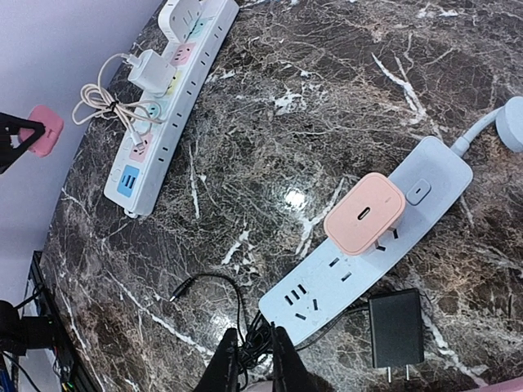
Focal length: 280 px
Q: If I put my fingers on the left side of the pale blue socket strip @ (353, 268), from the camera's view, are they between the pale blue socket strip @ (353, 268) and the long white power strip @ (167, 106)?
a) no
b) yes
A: b
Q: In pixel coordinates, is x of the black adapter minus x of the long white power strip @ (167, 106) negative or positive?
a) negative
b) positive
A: b
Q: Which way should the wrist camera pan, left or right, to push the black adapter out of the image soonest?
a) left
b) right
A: a
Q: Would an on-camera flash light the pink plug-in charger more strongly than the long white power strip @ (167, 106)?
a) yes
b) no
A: a
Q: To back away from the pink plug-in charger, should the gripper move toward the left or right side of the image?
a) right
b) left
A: b
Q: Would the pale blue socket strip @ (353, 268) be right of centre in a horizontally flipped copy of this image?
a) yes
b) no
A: b
